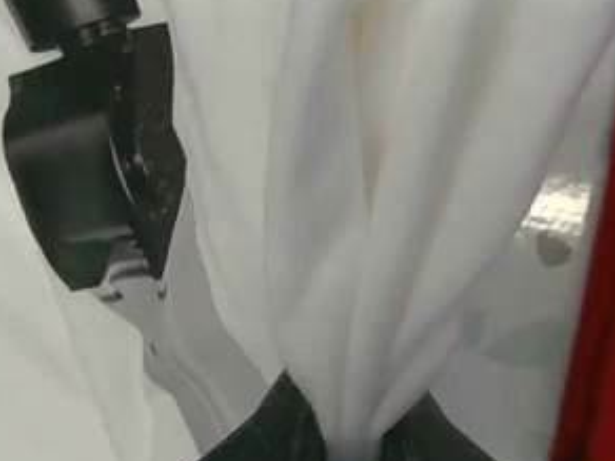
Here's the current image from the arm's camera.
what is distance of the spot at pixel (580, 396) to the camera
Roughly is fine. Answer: approximately 9 inches
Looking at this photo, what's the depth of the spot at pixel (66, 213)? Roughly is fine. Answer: approximately 8 inches
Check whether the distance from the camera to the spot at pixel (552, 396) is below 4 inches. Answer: no
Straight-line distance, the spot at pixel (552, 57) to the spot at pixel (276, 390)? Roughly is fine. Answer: approximately 3 inches
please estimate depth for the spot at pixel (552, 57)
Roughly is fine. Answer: approximately 5 inches
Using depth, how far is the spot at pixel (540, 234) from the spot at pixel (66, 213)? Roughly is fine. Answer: approximately 5 inches
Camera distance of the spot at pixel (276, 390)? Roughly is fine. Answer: approximately 5 inches
